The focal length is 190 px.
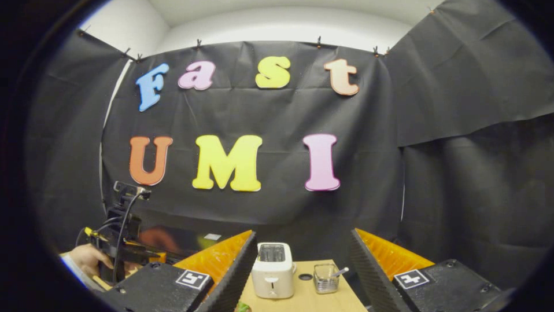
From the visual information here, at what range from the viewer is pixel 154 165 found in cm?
88.4

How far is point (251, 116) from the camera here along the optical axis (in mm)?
950

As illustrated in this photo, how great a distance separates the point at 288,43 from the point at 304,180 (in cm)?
100.5

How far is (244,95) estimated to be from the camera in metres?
0.969

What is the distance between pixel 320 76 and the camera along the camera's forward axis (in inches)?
38.34

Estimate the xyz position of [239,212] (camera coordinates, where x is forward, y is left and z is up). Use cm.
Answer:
(86.3, 19.1, -30.9)

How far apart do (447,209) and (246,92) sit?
1.172 metres

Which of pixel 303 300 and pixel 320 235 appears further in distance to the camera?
pixel 320 235

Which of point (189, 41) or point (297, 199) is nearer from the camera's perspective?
point (297, 199)

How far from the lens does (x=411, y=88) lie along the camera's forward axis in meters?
0.729

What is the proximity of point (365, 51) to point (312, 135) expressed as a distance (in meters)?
0.838

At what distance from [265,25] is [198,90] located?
806 millimetres

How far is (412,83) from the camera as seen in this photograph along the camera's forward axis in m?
0.714

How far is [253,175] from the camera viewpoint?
901mm

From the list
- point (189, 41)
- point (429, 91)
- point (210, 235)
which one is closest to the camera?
point (429, 91)

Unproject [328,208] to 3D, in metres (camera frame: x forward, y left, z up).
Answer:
(0.853, -0.250, -0.290)

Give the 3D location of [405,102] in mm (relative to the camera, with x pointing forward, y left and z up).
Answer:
(796, -685, 342)

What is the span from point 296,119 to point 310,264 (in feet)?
2.712

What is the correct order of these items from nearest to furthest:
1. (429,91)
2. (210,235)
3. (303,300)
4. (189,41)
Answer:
(303,300), (429,91), (210,235), (189,41)

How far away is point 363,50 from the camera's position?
103.9 centimetres

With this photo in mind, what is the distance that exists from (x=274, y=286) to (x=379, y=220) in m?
0.665

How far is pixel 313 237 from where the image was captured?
0.830m
